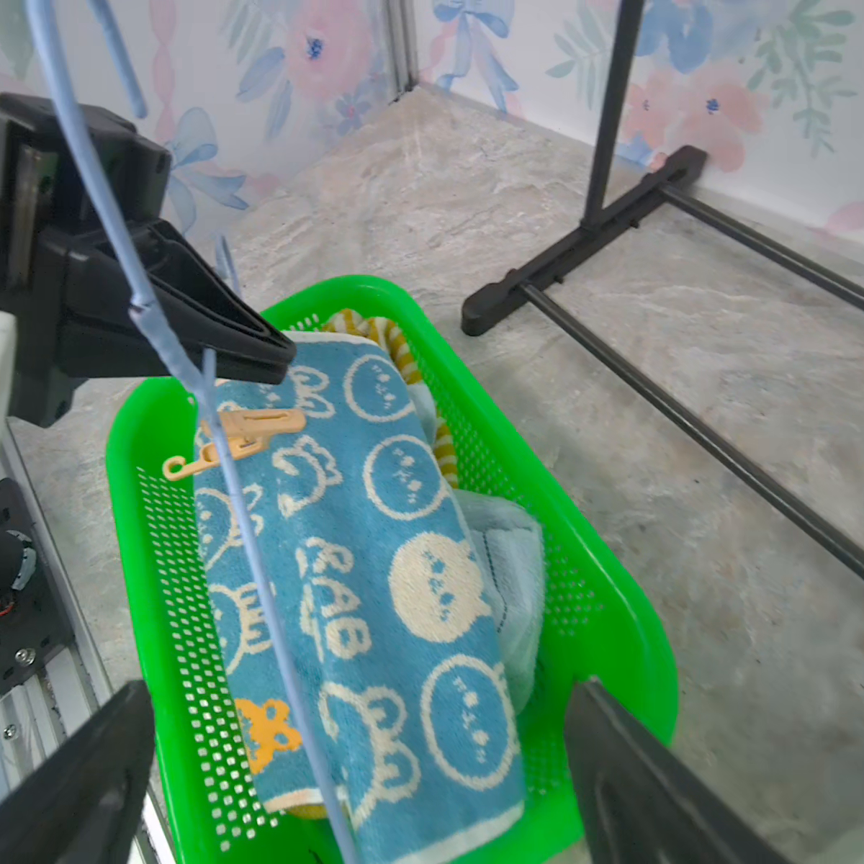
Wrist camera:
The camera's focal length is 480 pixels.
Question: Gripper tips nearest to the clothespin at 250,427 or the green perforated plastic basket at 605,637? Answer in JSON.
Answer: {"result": "clothespin"}

